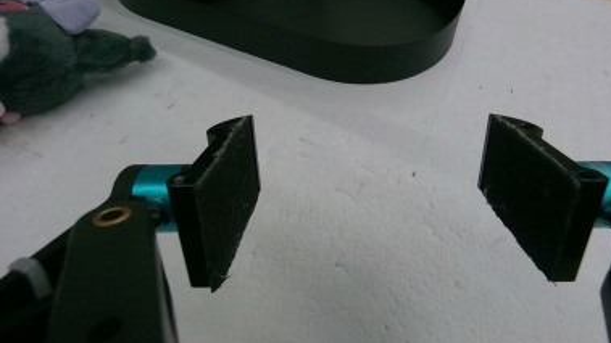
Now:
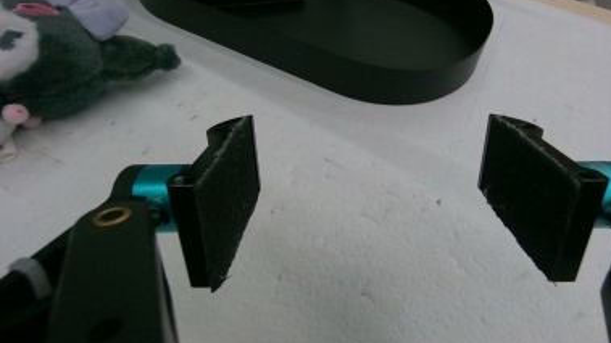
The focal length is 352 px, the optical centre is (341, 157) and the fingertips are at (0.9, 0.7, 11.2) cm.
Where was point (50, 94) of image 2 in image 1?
[24, 88]
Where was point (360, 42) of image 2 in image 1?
[336, 24]
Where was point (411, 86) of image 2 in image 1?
[387, 64]
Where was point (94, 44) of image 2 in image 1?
[66, 37]
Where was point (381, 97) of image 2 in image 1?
[357, 77]
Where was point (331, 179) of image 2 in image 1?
[306, 157]
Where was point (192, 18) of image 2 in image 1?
[166, 10]
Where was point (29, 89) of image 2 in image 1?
[3, 83]
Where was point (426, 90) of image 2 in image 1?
[402, 68]
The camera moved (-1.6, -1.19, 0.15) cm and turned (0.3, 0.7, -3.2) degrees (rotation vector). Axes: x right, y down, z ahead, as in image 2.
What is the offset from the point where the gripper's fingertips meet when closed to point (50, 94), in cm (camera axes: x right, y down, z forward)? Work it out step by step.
Match in image 1: (24, 88)
Lens distortion: small
With the camera's turn undone = (24, 88) rotated by (-0.3, -0.7, 3.2) degrees = (21, 71)
Parallax in x = 21 - 50 = -29 px
Pixels from centre = 21 - 341 = -320 px
Depth = (focal length × move right - pixels from centre × move ahead) / parallax = (352 × (-1.6) - (-320) × 0.15) / (-29) = (-563.2 - (-48)) / (-29) = -515.2 / (-29) = 17.8 cm
Right of the camera ≈ -14.9 cm
Down from the camera ≈ -3.2 cm
Offset = (right, down, depth) - fingertips = (-14.9, -3.2, 17.8) - (0.9, 0.7, 11.2) = (-15.8, -3.9, 6.6) cm
Is that point where the fingertips would close? no
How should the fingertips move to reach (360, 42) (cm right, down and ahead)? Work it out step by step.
Match in image 1: (336, 24)
Lens distortion: small
With the camera's turn undone = (336, 24) rotated by (-0.3, -0.7, 3.2) degrees = (339, 26)
Parallax in x = 339 - 360 = -21 px
Pixels from centre = 339 - 341 = -2 px
Depth = (focal length × move right - pixels from centre × move ahead) / parallax = (352 × (-1.6) - (-2) × 0.15) / (-21) = (-563.2 - (-0.3)) / (-21) = -562.9 / (-21) = 26.8 cm
Right of the camera = (x - centre x) × depth / focal length = (360 - 341) × 26.8 / 352 = 1.4 cm
Down from the camera = (y - centre y) × depth / focal length = (42 - 157) × 26.8 / 352 = -8.8 cm
Offset = (right, down, depth) - fingertips = (1.4, -8.8, 26.8) - (0.9, 0.7, 11.2) = (0.5, -9.5, 15.6) cm
Is that point where the fingertips would close? no
